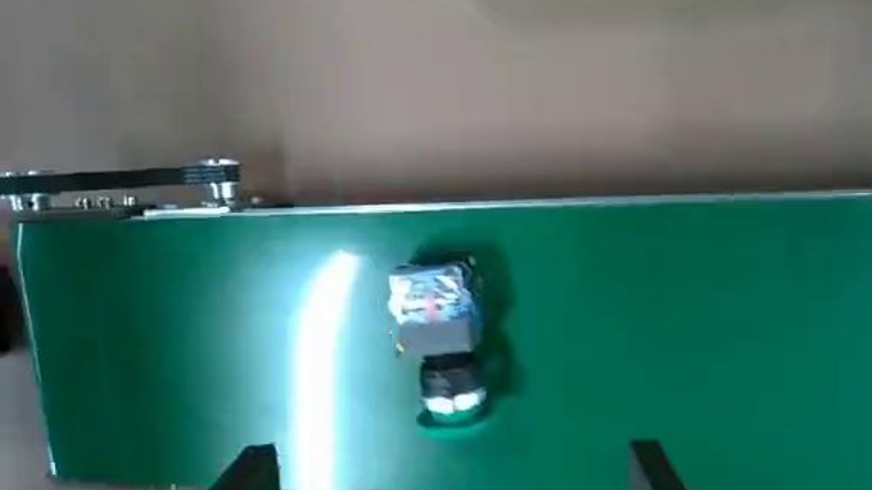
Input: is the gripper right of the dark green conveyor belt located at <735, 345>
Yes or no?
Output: no
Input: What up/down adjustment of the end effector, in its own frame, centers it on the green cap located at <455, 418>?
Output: Shift 4.4 cm down.
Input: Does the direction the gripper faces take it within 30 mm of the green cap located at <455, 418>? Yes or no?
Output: no
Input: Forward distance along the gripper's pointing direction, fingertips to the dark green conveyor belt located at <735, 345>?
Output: 11.2 cm ahead.
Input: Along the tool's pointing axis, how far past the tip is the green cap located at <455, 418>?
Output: Looks like 11.8 cm.
